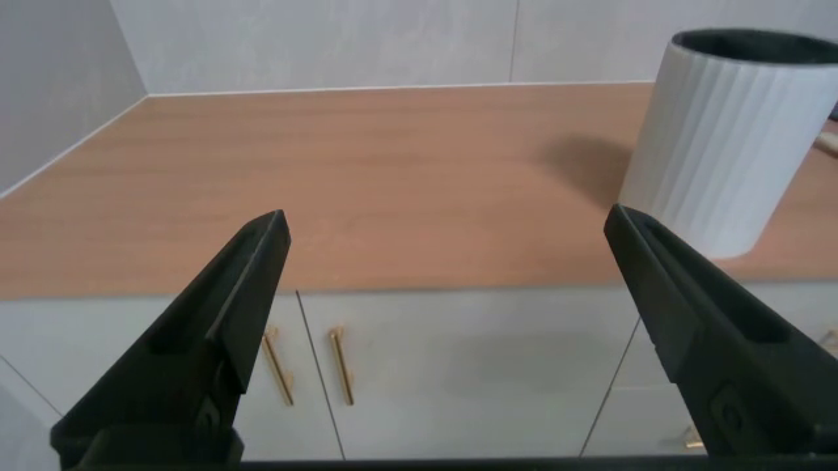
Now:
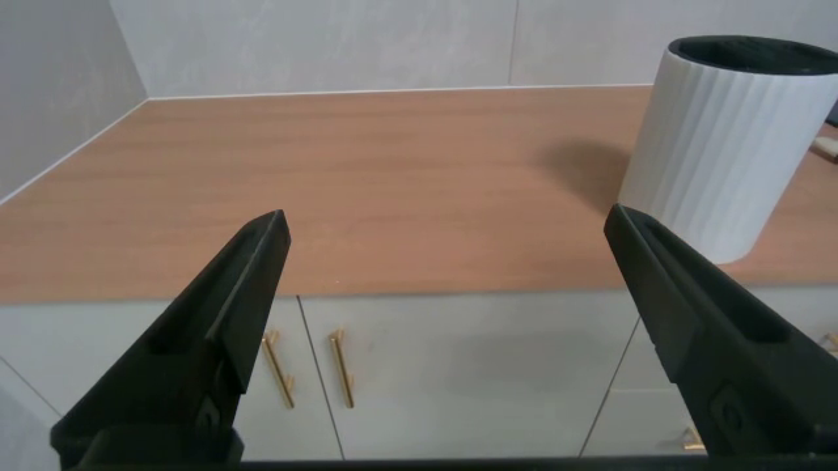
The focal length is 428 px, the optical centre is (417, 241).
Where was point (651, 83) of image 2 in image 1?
[653, 79]
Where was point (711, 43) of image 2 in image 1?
[715, 36]
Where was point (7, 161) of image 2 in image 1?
[5, 158]
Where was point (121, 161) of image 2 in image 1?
[119, 158]
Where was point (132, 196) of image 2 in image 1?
[131, 193]
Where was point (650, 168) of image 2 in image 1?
[652, 163]
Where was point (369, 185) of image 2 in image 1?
[369, 181]
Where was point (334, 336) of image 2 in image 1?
[334, 333]
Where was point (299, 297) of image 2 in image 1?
[298, 293]
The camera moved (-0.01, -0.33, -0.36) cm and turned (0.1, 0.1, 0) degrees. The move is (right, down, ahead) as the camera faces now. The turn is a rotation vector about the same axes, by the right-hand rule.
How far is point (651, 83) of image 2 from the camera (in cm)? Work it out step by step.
Same point in image 1: (653, 79)
Lens distortion: small
Without the rotation = (653, 79) rotated by (-0.1, -0.1, 0) degrees = (652, 80)
Disparity in y = 80 − 83 = -3 px, too small to triangulate
Estimated depth ≈ 94.0 cm
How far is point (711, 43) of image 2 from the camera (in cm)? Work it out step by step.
Same point in image 1: (715, 36)
Lens distortion: small
Without the rotation = (715, 36) rotated by (-0.1, -0.1, 0) degrees = (714, 37)
Disparity in y = 37 − 43 = -6 px, too small to triangulate
Estimated depth ≈ 43.6 cm
